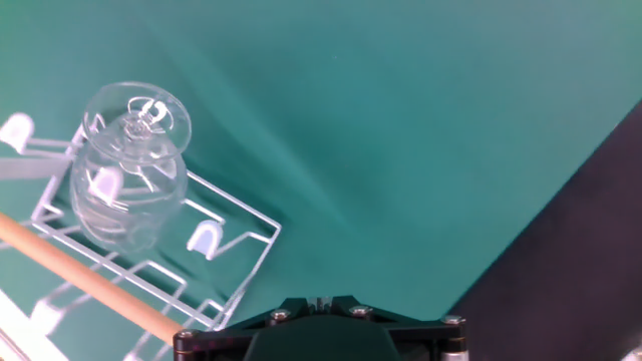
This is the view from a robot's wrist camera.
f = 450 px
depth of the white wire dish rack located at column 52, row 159 roughly 466 mm
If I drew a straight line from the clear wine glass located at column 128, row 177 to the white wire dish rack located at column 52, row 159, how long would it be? roughly 190 mm
